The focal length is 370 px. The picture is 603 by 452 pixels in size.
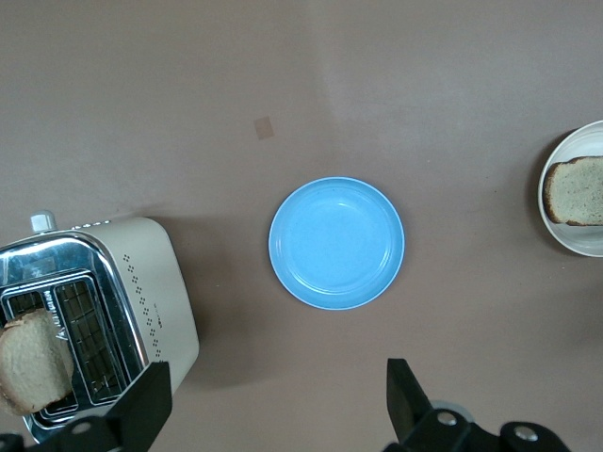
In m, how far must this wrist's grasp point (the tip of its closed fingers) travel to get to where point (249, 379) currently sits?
0.467

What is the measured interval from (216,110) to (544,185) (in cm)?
49.5

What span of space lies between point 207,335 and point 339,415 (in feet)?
0.827

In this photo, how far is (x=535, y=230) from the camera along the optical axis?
55.2cm

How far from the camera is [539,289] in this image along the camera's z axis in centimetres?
56.4

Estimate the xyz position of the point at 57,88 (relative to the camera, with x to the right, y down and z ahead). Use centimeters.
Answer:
(-36.1, -20.8, 53.0)

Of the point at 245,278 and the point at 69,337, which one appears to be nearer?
the point at 69,337

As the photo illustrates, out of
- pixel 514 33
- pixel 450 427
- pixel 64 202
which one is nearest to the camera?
pixel 450 427

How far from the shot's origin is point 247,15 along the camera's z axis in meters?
0.515

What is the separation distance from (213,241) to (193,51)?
278mm

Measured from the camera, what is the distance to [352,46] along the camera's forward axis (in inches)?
20.47

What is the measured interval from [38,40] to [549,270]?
2.737ft

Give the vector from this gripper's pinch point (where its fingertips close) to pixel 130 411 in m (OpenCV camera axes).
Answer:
(-0.045, -0.005, -0.049)

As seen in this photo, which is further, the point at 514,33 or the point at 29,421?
the point at 514,33

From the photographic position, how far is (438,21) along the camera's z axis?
51.5cm

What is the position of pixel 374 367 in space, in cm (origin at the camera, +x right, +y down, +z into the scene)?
(11.2, 22.1, 58.3)

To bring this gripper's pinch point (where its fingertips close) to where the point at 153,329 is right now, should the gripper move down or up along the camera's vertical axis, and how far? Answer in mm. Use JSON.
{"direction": "down", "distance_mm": 55}

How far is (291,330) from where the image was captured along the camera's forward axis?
0.576m

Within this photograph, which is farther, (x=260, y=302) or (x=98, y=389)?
(x=260, y=302)

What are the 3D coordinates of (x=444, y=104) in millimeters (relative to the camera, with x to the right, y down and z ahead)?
(204, -182, 529)

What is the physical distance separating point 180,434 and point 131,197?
0.397 meters

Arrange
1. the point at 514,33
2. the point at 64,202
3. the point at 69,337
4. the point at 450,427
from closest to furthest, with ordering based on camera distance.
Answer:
the point at 450,427, the point at 69,337, the point at 514,33, the point at 64,202

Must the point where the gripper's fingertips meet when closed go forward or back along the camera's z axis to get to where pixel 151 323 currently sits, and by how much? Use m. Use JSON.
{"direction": "forward", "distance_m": 0.261}

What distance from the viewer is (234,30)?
518mm

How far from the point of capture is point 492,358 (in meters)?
0.579

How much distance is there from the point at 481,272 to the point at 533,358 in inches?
6.63

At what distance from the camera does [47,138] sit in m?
0.540
